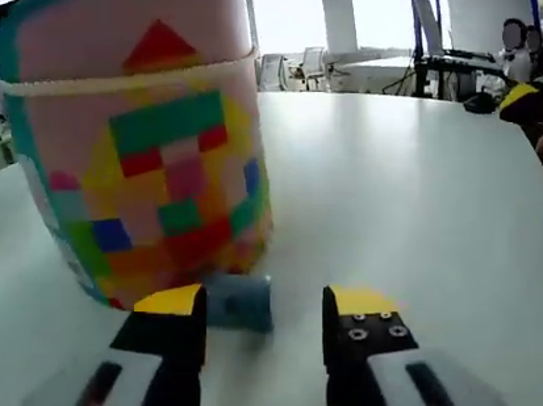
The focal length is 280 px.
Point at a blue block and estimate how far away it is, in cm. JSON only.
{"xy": [109, 230], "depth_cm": 13.2}
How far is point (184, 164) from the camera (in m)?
0.137
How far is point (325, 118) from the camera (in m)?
0.548
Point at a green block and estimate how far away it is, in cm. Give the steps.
Location: (155, 125)
Edge pixels: (162, 103), (174, 141)
Size in pixels = sqrt((174 - 162)^2 + (141 - 103)^2) = 40 px
Real size: about 1.9 cm
Distance = focal length * real size / size in pixels = 280 * 1.9 / 40 = 13.3 cm
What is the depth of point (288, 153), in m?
0.397
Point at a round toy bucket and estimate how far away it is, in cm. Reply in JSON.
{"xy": [126, 58], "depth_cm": 10.6}
